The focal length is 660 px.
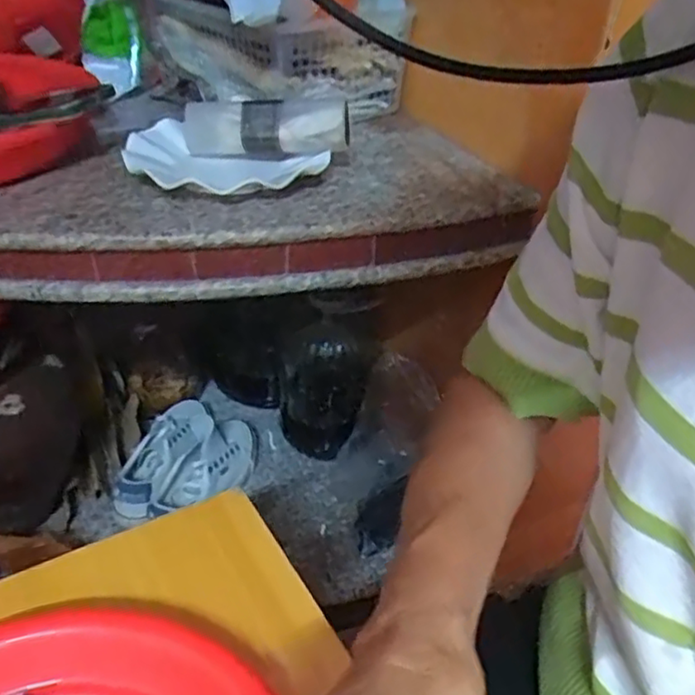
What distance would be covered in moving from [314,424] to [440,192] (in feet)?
1.625

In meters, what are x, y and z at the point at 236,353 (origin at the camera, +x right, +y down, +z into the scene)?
(-0.179, 0.010, 1.059)

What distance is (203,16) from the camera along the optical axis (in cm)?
62.7

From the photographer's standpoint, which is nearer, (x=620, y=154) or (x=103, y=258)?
(x=620, y=154)

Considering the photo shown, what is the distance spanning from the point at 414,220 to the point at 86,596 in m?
0.379

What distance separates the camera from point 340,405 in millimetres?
963

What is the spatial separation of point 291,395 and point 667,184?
793 millimetres

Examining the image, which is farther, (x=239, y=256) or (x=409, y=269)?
(x=409, y=269)

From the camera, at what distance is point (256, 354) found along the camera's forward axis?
3.525ft

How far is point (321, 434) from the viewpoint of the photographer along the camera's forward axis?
1.011 meters

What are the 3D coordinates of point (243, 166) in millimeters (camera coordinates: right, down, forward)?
(-95, -165, 600)

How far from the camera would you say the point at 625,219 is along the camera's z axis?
0.274 m

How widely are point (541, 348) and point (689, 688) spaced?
16.2 cm

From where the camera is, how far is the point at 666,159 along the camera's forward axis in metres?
0.253

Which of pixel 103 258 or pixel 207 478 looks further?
pixel 207 478

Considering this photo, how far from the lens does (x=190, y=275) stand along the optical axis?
1.739 feet

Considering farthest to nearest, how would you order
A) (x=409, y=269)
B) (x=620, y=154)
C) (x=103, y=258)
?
1. (x=409, y=269)
2. (x=103, y=258)
3. (x=620, y=154)

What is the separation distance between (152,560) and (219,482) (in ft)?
1.835

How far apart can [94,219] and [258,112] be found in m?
0.180

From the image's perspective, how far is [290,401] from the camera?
101.4cm

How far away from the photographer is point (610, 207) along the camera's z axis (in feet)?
0.921

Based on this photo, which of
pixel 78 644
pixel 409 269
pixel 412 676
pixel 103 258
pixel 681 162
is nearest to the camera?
pixel 412 676

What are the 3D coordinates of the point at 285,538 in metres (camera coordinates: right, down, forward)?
(-0.086, 0.261, 0.899)
